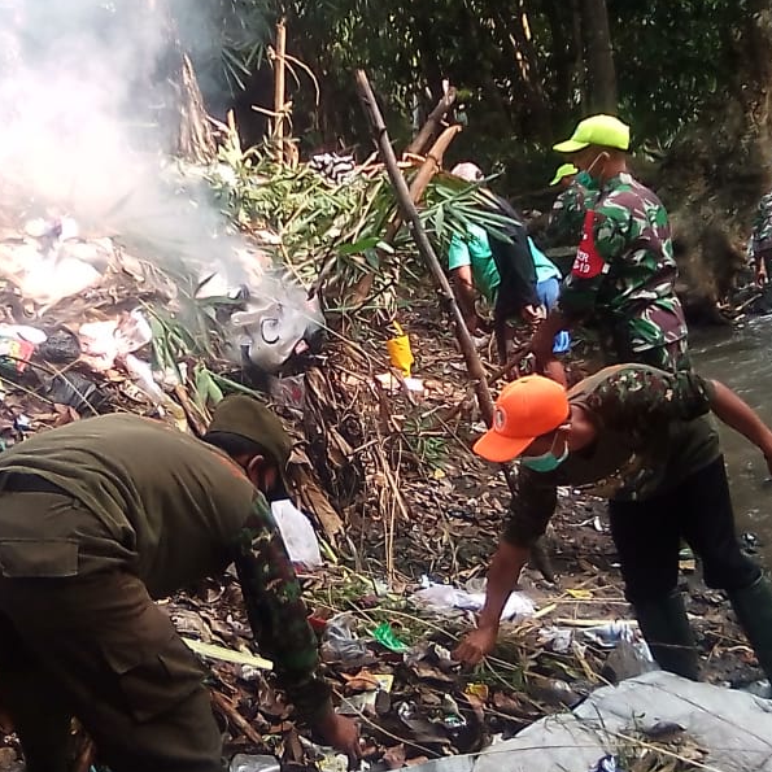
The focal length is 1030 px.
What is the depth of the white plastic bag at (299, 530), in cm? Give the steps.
Edges: (284, 499), (311, 569)
Physical size ≈ 25.6 cm
Apparent size = √((311 - 284)² + (569 - 499)²) = 75 px
Distance = focal length × physical size / apparent size = 1030 × 25.6 / 75 = 351.6 cm
